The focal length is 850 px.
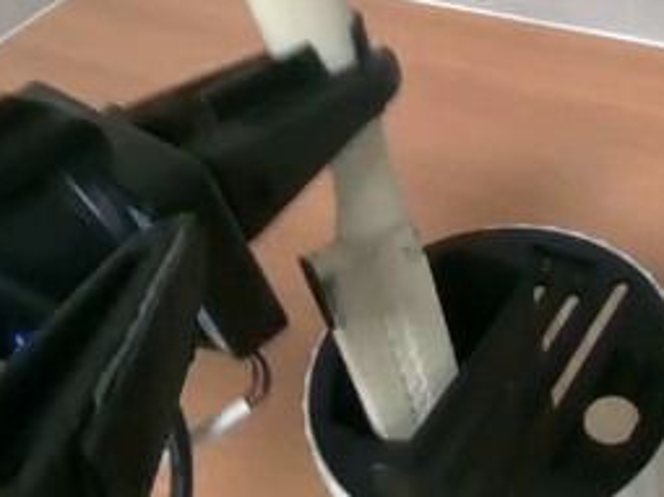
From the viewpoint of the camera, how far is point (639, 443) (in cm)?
29.2

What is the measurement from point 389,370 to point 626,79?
554 mm

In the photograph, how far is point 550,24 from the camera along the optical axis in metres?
0.843

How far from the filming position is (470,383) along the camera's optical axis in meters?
0.319

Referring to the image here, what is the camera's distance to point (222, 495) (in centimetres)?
57.1

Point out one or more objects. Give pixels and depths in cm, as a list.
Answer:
- blade [386, 342]: 31.5 cm

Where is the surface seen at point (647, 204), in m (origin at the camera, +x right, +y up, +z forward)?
(0.252, 0.035, 0.653)

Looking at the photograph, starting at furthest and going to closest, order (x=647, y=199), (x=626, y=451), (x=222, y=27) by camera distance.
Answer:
(x=222, y=27) → (x=647, y=199) → (x=626, y=451)

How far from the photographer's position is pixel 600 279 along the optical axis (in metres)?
0.335

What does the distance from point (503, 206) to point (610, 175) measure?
0.096m

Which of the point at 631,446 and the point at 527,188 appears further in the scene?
the point at 527,188

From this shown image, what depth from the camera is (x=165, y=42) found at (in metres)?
1.047

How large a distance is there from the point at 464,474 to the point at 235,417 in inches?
13.04

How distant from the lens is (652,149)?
0.697 meters

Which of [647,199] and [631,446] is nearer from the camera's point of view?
[631,446]

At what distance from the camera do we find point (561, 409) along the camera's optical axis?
31.0cm

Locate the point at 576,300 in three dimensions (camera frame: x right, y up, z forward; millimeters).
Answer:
(99, -21, 333)

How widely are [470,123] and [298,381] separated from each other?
30.6 centimetres
